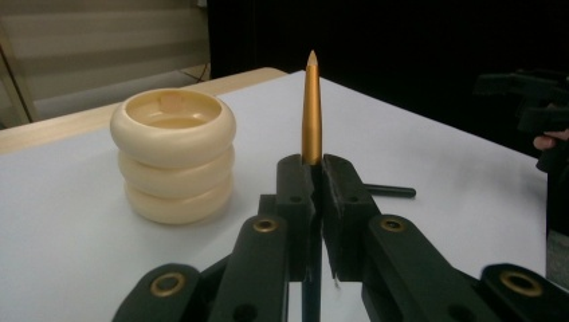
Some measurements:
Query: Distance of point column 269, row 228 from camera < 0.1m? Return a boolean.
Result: True
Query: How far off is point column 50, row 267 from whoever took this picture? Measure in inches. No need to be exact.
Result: The camera is 9in from point column 50, row 267.
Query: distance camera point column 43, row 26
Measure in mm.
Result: Roughly 1131mm from the viewpoint.
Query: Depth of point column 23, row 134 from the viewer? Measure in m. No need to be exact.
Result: Roughly 0.38m from the viewpoint.
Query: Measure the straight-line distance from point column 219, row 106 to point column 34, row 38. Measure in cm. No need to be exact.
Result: Looks like 133cm.
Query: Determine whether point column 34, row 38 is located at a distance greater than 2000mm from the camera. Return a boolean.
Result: False
